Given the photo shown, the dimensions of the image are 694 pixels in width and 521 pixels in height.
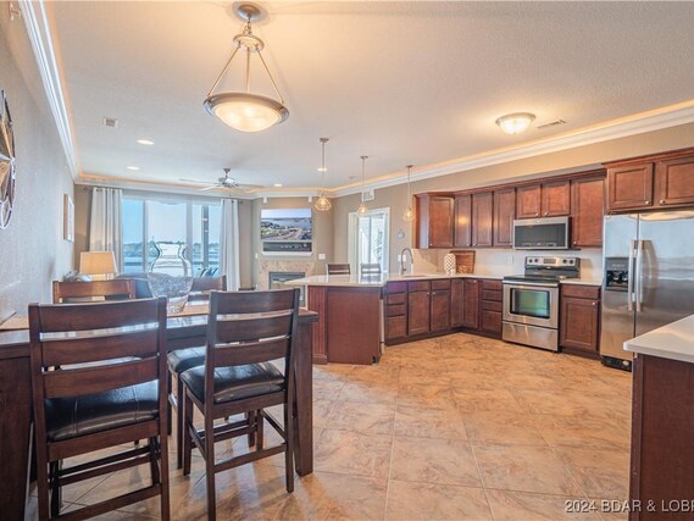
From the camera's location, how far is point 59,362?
1345mm

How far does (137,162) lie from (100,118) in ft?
6.93

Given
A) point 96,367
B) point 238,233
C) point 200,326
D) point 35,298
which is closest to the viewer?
point 96,367

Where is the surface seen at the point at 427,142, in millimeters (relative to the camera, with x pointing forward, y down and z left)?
(4632, -1473, -1005)

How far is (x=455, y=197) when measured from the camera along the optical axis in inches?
245

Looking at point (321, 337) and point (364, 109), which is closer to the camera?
point (364, 109)

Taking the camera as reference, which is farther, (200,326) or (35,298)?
(35,298)

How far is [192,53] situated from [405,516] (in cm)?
310

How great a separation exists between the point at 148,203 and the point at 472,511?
801 cm

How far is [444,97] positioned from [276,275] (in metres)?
6.05

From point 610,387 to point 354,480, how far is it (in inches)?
110

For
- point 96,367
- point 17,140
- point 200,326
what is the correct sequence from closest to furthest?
point 96,367
point 200,326
point 17,140

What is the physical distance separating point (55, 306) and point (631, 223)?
15.4ft

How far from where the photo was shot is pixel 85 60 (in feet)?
8.85

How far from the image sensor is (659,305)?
3.63 m

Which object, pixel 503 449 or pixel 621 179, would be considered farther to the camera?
pixel 621 179

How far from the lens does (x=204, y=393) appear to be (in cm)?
177

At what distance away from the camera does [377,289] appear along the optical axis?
4.14 m

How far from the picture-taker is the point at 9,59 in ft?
6.09

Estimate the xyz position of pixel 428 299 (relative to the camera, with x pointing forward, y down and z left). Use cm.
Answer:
(532, 56, -117)

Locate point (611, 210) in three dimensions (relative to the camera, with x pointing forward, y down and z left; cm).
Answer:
(407, -55, -291)

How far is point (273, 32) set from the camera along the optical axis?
2331 mm

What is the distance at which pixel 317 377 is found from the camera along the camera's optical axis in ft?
12.2
